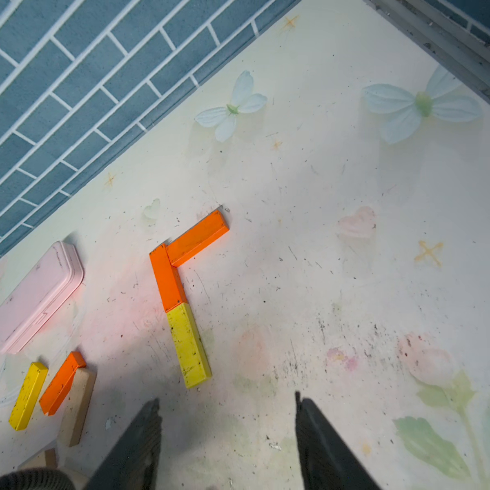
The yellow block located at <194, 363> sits 23.5 centimeters from the gripper's fingertips.
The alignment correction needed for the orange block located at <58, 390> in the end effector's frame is 24.7 centimeters left and 26.7 centimeters down.
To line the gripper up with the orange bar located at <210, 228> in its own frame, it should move 1.6 centimeters left and 4.6 centimeters down.
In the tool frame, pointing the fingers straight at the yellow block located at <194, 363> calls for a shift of 3.3 centimeters left and 16.0 centimeters down.
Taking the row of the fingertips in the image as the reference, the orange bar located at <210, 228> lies above it.
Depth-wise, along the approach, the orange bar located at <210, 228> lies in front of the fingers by 27.4 centimeters.
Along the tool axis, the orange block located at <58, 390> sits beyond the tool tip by 22.0 centimeters.
